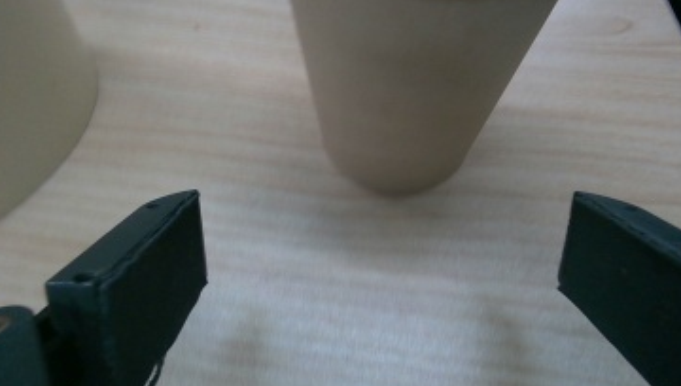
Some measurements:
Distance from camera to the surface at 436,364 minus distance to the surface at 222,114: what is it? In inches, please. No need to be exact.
-2 in.
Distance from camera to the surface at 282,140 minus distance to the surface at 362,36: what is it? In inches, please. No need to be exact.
3 in.
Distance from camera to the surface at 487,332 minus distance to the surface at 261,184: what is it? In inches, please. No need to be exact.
-1 in.
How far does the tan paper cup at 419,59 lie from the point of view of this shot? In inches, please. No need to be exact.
3 in.
